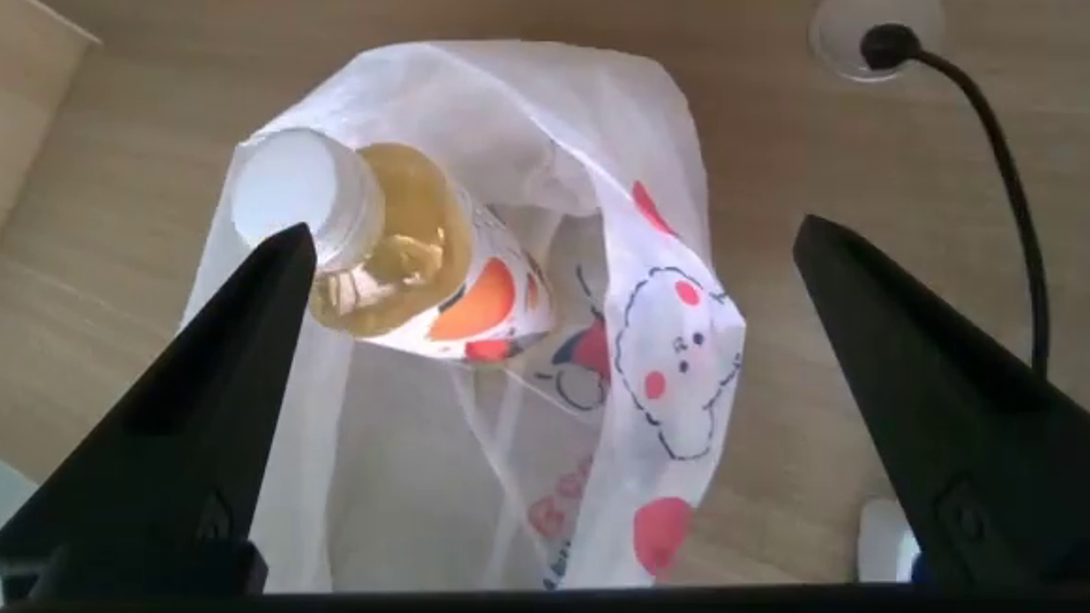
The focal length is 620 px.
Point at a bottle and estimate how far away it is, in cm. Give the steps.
Location: (427, 281)
Endpoints: (325, 324), (450, 181)
Apparent span = √((450 - 325)² + (324 - 181)²) = 190 px
Actual span ≈ 6.3 cm
Depth = focal length × actual span / apparent span = 620 × 6.3 / 190 = 20.6 cm
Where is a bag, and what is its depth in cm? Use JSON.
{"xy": [512, 474], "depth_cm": 30.3}
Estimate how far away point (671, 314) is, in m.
0.239
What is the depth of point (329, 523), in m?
0.324
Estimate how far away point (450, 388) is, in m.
0.325
